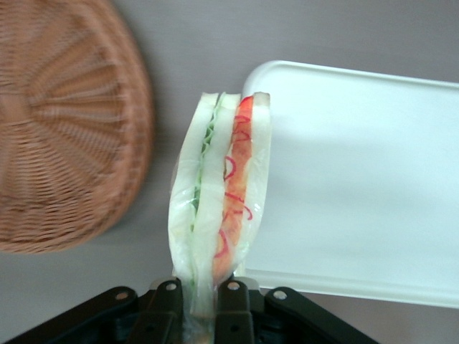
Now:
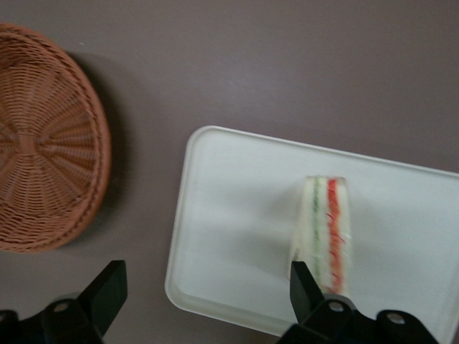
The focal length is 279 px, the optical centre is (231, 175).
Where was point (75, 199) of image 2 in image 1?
[96, 176]
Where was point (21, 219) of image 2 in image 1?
[24, 210]
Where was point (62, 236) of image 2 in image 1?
[94, 226]
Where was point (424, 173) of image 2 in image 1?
out of view
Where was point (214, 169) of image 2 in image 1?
[279, 120]
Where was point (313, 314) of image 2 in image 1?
on the gripper
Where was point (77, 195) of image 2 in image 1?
[98, 170]
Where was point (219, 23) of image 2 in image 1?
out of view
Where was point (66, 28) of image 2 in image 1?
out of view
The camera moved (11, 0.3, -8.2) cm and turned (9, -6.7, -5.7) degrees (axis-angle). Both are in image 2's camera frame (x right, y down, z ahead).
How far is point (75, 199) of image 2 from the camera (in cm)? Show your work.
In image 1: (96, 176)
Lens distortion: small
Corrected for the turn = (96, 176) rotated by (-9, 6.7, 5.7) degrees = (132, 208)
Disparity in x = 132 - 75 = 57 px
Pixels from centre = 132 - 231 = -99 px
Depth = (focal length * move right - pixels from centre * move ahead) / disparity = (279 * 11 - (-99) * (-8.2)) / 57 = (3069 - 811.8) / 57 = 2257.2 / 57 = 39.6 cm
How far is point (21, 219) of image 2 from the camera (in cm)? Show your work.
In image 1: (24, 210)
Lens distortion: small
Corrected for the turn = (24, 210) rotated by (-9, 6.7, 5.7) degrees = (62, 233)
Disparity in x = 62 - 21 = 41 px
Pixels from centre = 62 - 231 = -169 px
Depth = (focal length * move right - pixels from centre * move ahead) / disparity = (279 * 11 - (-169) * (-8.2)) / 41 = (3069 - 1385.8) / 41 = 1683.2 / 41 = 41.1 cm
